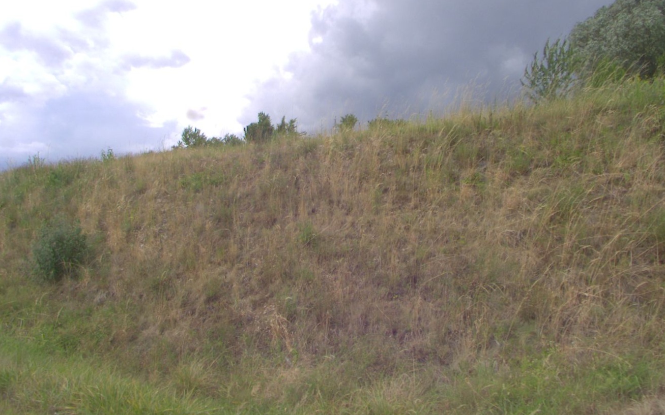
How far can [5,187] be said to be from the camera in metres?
16.7

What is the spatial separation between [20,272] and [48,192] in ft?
16.4

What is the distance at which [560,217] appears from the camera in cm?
661

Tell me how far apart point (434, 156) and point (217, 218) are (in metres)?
4.25

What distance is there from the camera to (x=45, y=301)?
29.0ft

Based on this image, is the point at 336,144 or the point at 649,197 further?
the point at 336,144

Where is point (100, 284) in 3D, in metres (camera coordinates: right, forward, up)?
(-4.20, 8.90, -1.34)

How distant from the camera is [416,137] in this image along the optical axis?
9.90 metres

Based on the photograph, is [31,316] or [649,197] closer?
[649,197]

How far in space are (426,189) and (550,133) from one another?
2257 millimetres

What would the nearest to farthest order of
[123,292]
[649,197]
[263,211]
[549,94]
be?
[649,197], [123,292], [263,211], [549,94]

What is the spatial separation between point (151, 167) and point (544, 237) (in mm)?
10428

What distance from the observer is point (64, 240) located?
380 inches

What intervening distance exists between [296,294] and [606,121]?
18.8ft

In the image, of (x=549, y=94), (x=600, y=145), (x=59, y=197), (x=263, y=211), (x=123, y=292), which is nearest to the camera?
(x=600, y=145)

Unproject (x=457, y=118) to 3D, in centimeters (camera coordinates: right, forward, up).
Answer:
(246, 1001, 171)

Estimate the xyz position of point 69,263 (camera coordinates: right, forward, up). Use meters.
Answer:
(-5.22, 9.73, -1.07)

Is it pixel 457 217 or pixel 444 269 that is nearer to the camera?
pixel 444 269

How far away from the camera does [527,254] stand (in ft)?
20.5

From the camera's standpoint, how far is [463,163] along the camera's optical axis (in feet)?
27.7

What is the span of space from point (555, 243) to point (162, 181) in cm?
881

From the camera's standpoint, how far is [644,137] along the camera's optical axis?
750cm

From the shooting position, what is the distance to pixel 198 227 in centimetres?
955
